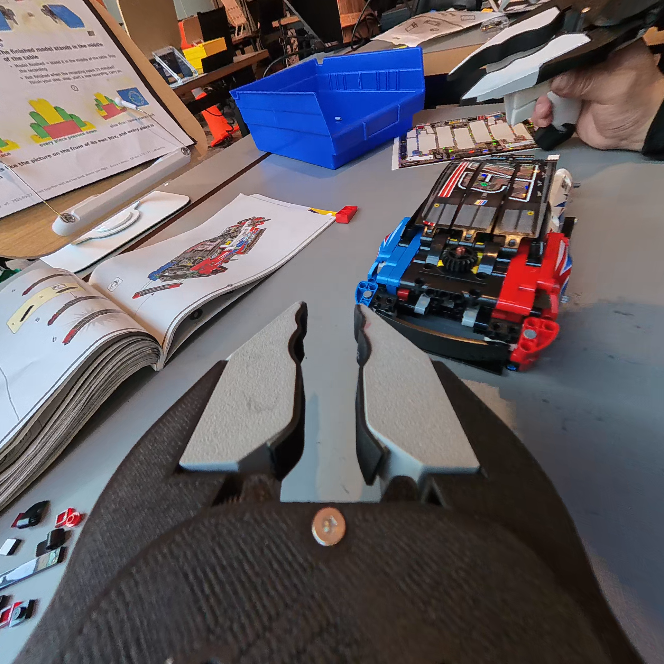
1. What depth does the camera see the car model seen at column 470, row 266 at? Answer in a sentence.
In this image, the depth of the car model seen at column 470, row 266 is roughly 6.8 in.
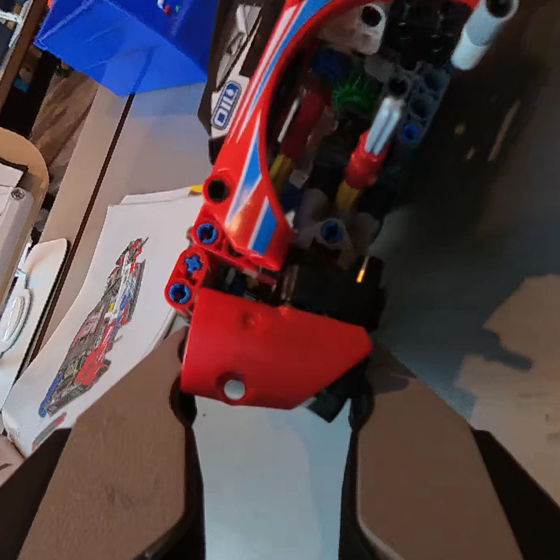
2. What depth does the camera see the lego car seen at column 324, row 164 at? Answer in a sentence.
In this image, the depth of the lego car seen at column 324, row 164 is roughly 5.3 in.
